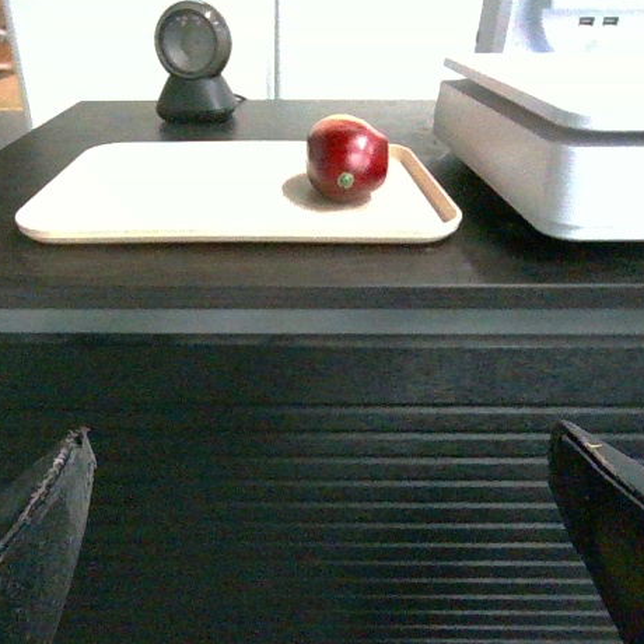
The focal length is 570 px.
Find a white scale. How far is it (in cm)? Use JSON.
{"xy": [577, 142], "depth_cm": 31.0}
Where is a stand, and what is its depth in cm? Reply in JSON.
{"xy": [193, 65], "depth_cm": 67.6}
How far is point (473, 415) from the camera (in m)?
0.358
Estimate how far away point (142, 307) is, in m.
0.329
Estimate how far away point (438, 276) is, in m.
0.329
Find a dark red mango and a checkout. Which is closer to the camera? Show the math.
Dark red mango: at (347, 156), depth ≈ 40.1 cm
Checkout: at (227, 433), depth ≈ 36.4 cm
Depths: 36.4 < 40.1
Closer to the camera: checkout
